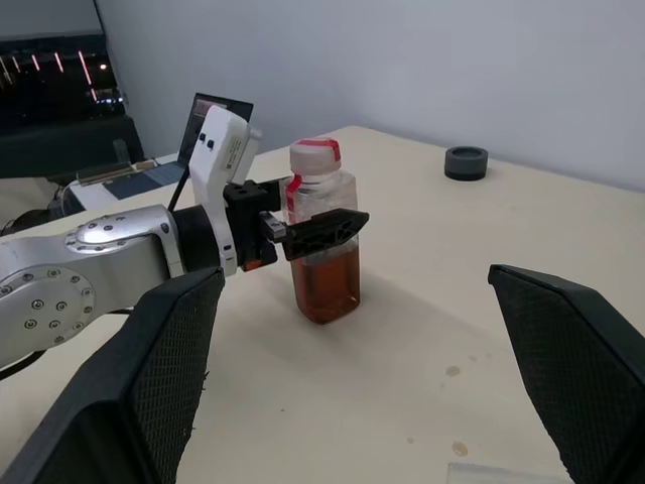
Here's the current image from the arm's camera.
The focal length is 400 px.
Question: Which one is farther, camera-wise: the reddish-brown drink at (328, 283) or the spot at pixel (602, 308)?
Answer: The reddish-brown drink at (328, 283) is more distant.

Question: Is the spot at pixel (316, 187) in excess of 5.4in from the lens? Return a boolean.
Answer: True

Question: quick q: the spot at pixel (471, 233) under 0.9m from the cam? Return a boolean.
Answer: True

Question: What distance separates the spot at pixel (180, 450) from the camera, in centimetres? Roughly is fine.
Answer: That's 7cm.

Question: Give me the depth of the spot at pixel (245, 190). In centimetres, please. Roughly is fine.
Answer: The depth is 28cm.

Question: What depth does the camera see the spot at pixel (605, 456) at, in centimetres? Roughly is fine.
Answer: About 6cm.

